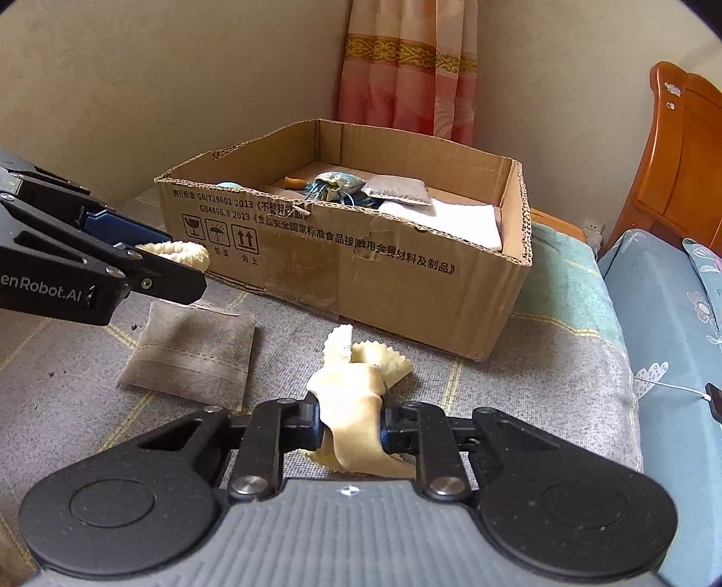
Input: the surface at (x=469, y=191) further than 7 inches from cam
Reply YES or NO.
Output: YES
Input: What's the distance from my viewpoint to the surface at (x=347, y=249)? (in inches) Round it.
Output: 7
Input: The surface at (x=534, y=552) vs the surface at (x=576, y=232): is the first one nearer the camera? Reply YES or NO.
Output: YES
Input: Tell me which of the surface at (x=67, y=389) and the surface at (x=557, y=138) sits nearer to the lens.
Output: surface at (x=67, y=389)
